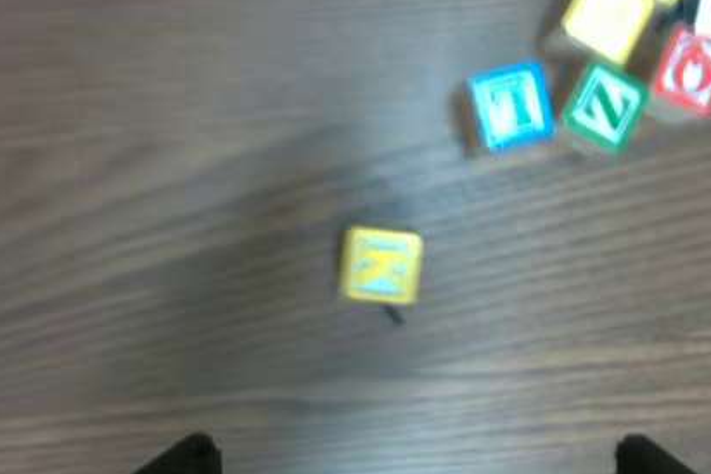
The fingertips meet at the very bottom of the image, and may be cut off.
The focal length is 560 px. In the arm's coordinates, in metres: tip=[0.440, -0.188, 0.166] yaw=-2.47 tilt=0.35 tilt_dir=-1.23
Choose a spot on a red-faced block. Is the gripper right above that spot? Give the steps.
Red-faced block: pixel (696, 63)
Spot straight below the gripper: (365, 303)
Error right in the picture ≈ 0.140 m
Error up in the picture ≈ 0.102 m
Picture right, in the arm's axes = (cos(yaw), sin(yaw)) = (cos(-2.47), sin(-2.47)) = (-0.783, -0.622)
Picture up, in the arm's axes = (-sin(yaw), cos(yaw)) = (0.622, -0.783)
Move = error right · picture right + error up · picture up = 0.140 · (-0.783, -0.622) + 0.102 · (0.622, -0.783) = (-0.046, -0.167) m
Target = tip + move = (0.440, -0.188) + (-0.046, -0.167) = (0.394, -0.355) m
Distance to move = √((-0.046)² + (-0.167)²) = 0.173 m
Lined up (within 0.02 m)? 0.173 ≥ 0.02, so no
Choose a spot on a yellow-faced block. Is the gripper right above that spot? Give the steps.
Yellow-faced block: pixel (381, 258)
Spot straight below the gripper: (365, 303)
Error right in the picture ≈ 0.006 m
Error up in the picture ≈ 0.019 m
Picture right, in the arm's axes = (cos(yaw), sin(yaw)) = (cos(-2.47), sin(-2.47)) = (-0.783, -0.622)
Picture up, in the arm's axes = (-sin(yaw), cos(yaw)) = (0.622, -0.783)
Move = error right · picture right + error up · picture up = 0.006 · (-0.783, -0.622) + 0.019 · (0.622, -0.783) = (0.007, -0.019) m
Target = tip + move = (0.440, -0.188) + (0.007, -0.019) = (0.447, -0.207) m
Distance to move = √(0.007² + (-0.019)²) = 0.02025 m
Lined up (within 0.02 m)? 0.02025 ≥ 0.02, so no
